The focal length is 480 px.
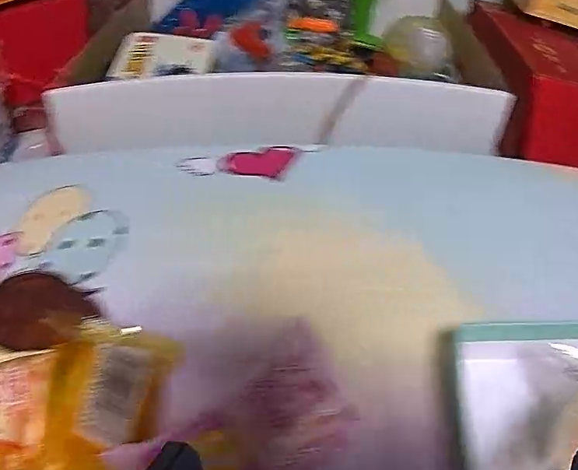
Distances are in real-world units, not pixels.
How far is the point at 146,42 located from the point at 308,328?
1.270 ft

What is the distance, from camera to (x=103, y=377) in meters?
0.190

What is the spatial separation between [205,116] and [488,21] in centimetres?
37.2

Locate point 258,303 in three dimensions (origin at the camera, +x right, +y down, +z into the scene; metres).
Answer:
(-0.017, 0.037, 0.265)

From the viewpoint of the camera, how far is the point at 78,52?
18.39 inches

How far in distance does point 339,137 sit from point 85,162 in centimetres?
21.3

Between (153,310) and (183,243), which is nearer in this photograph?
(153,310)

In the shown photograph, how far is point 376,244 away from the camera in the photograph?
29.6 cm

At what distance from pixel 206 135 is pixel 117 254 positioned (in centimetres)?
15.2

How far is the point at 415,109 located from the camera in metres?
0.387

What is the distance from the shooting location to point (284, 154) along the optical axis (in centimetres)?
36.0

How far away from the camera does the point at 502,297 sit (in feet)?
0.877

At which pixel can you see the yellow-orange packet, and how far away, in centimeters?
(55, 435), 16.8 centimeters

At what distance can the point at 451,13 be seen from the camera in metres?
0.551

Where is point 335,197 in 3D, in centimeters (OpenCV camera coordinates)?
(3.1, -2.6, 32.6)

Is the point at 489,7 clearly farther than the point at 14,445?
Yes

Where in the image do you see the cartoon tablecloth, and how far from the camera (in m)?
[386,248], 0.294 m

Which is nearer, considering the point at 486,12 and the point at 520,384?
the point at 520,384

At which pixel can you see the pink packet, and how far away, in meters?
(277, 412), 0.183 meters

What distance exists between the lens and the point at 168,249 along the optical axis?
29.3 cm
